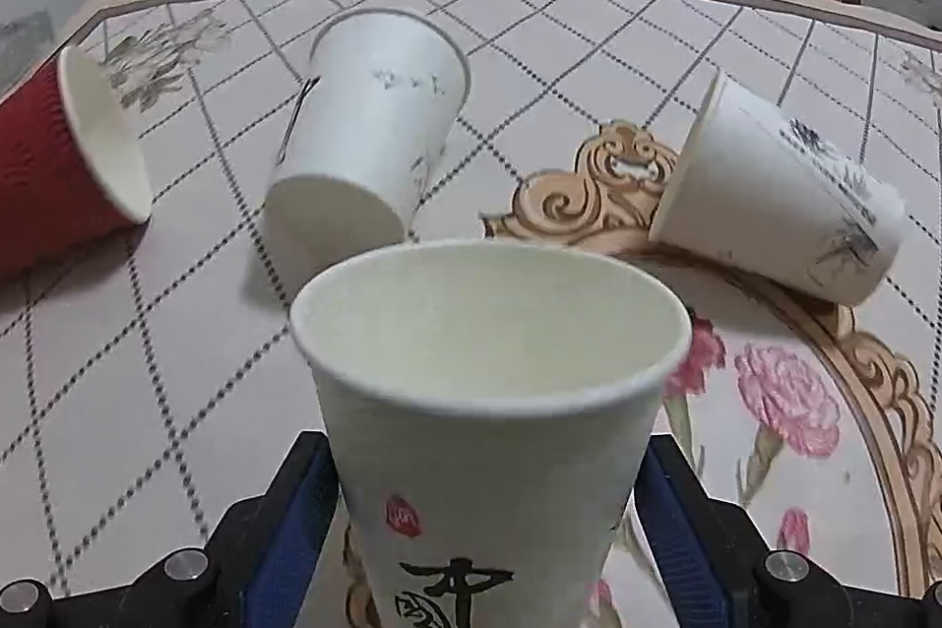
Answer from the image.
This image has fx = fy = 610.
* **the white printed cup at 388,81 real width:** 5.8 cm
